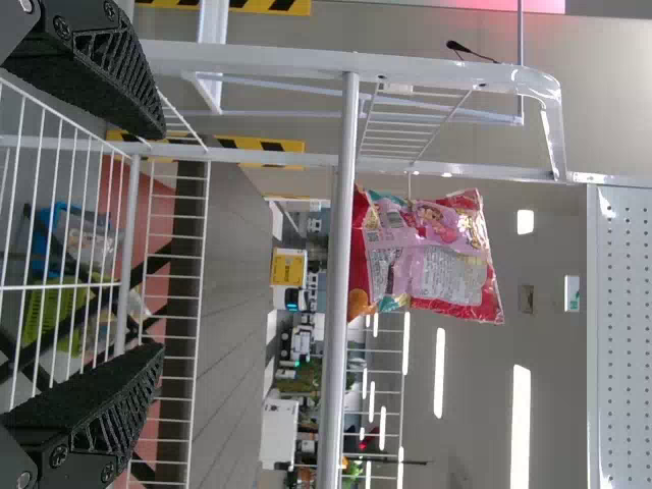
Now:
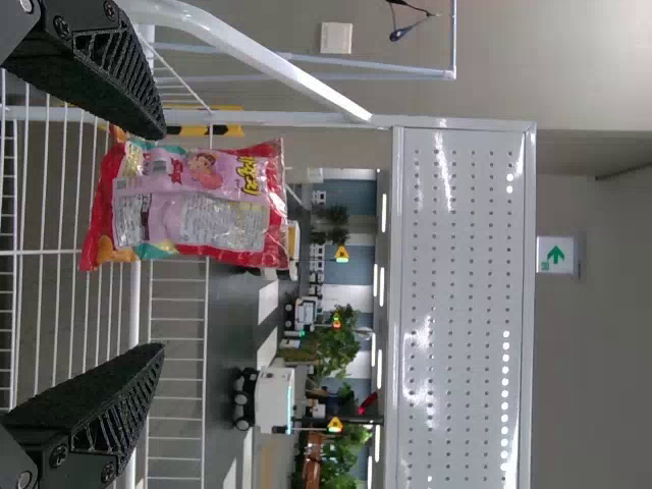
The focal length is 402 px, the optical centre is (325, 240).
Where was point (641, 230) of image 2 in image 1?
hidden
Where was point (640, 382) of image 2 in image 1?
hidden
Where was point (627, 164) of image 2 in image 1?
hidden
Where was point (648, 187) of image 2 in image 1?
hidden
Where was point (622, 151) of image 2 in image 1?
hidden
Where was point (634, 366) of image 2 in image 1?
hidden
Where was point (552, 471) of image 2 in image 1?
out of view
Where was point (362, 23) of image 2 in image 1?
hidden
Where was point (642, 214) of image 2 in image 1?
hidden
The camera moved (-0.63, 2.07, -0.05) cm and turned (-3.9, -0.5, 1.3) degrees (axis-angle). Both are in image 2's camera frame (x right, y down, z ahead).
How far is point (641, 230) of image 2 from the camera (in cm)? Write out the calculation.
Same point in image 1: hidden, so can't triangulate
Estimated depth ≈ 197.6 cm
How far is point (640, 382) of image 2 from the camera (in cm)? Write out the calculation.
Same point in image 1: hidden, so can't triangulate
Estimated depth ≈ 197.3 cm
